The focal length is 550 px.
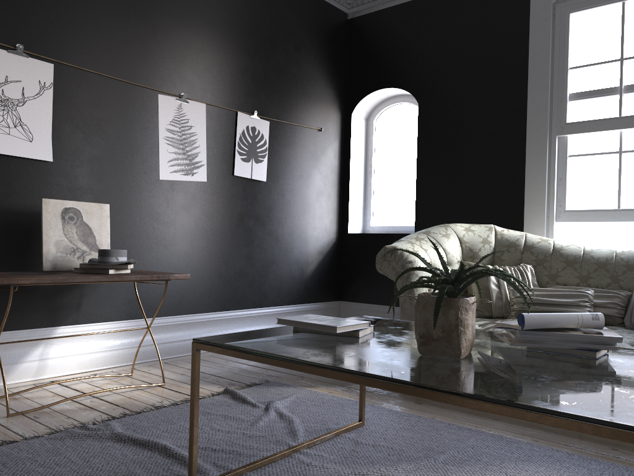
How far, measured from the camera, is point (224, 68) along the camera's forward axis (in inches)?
187

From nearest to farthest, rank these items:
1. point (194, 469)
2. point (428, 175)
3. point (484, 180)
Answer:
point (194, 469), point (484, 180), point (428, 175)

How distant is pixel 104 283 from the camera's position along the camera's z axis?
394 cm

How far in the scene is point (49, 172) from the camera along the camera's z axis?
3620 mm

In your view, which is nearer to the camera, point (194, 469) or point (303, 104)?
point (194, 469)

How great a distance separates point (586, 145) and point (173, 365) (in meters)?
3.73

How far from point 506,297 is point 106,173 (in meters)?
2.96

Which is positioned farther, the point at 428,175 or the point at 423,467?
the point at 428,175

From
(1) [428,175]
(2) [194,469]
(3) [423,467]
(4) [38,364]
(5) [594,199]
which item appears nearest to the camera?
(2) [194,469]

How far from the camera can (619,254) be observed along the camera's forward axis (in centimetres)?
386

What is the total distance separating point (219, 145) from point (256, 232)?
2.84ft

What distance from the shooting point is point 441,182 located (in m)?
5.36

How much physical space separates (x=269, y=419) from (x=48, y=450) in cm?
103

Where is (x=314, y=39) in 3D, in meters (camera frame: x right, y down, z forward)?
(-0.03, -2.17, 5.68)

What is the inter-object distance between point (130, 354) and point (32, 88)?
76.5 inches

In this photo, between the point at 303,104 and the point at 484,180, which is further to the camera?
the point at 303,104

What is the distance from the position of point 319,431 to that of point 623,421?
177 cm

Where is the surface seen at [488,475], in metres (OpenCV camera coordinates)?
(0.69, 0.91, 2.21)

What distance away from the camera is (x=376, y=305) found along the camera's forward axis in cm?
581

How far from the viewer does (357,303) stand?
19.5 feet

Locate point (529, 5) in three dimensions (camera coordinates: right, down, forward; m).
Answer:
(1.88, -2.15, 4.86)

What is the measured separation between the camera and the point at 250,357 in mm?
1777

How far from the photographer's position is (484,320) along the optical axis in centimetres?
366
